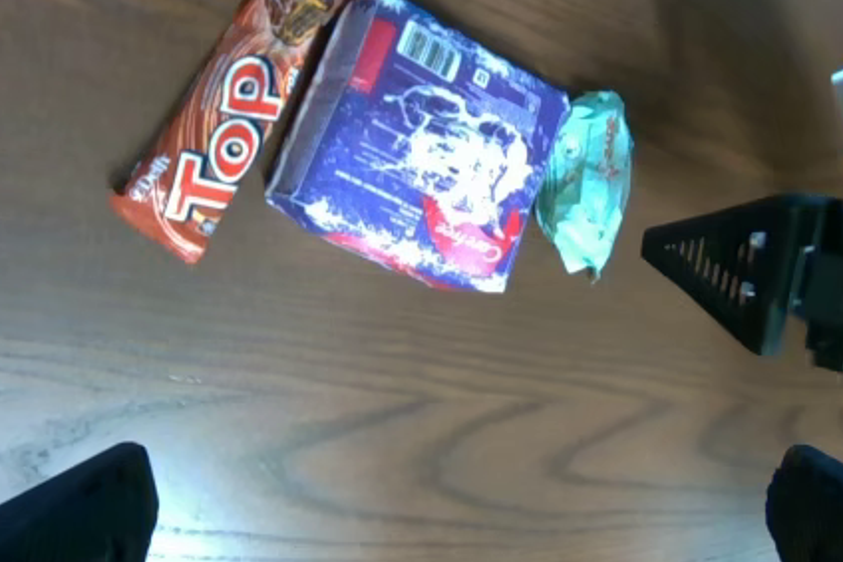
Which sits closer to the camera, the red snack packet at pixel [173, 195] or the teal wrapper at pixel [581, 201], in this frame?
Answer:
red snack packet
Looking at the purple snack pack at pixel [412, 161], how wide is it? [cm] Number only.
Answer:
12.8
Can you tell how far the purple snack pack at pixel [412, 161] is from the camera? [cm] Number only.
Answer:
31.6
If you stretched a string from the teal wrapper at pixel [581, 201] straight to the purple snack pack at pixel [412, 161], how long would it be? [cm] Number only.
Answer:
11.6
